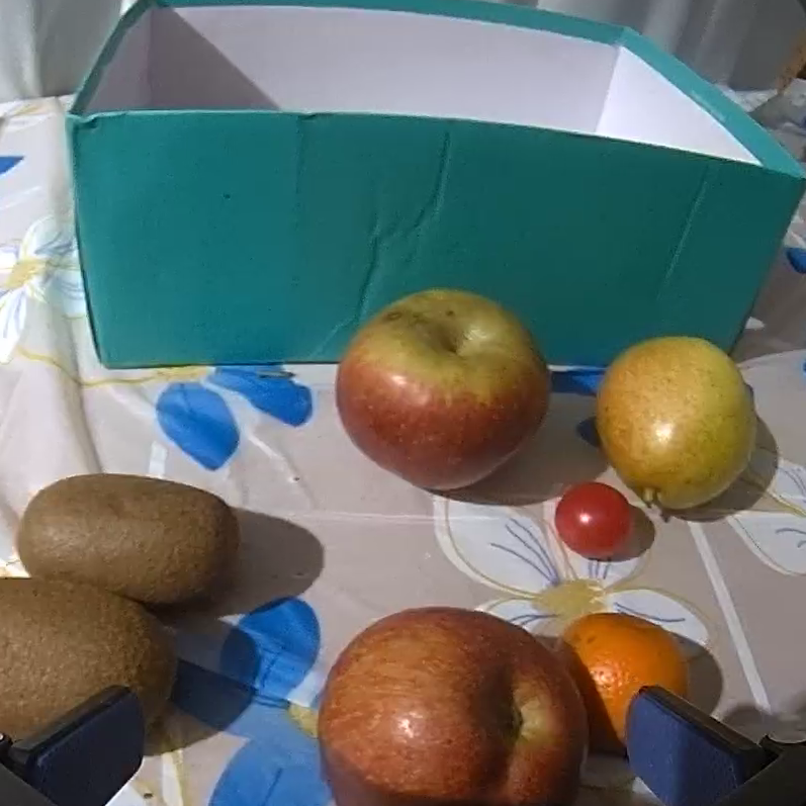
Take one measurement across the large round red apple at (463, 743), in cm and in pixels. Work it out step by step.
Physical size ≈ 6.3 cm
Endpoints: (319, 715), (581, 767)
Apparent size = √((581 − 319)² + (767 − 715)²) = 267 px
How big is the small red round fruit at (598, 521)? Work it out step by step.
Physical size ≈ 2.7 cm
Endpoints: (556, 507), (629, 532)
Apparent size = √((629 − 556)² + (532 − 507)²) = 77 px
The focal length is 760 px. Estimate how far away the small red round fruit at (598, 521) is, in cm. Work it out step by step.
Distance from the camera = focal length × physical size ÷ apparent size = 760 × 2.7 ÷ 77 = 26.6 cm
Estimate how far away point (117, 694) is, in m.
0.12
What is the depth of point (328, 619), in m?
0.23
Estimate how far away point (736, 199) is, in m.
0.26
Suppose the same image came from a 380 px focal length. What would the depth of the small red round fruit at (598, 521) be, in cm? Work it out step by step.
Distance from the camera = focal length × physical size ÷ apparent size = 380 × 2.7 ÷ 77 = 13.3 cm
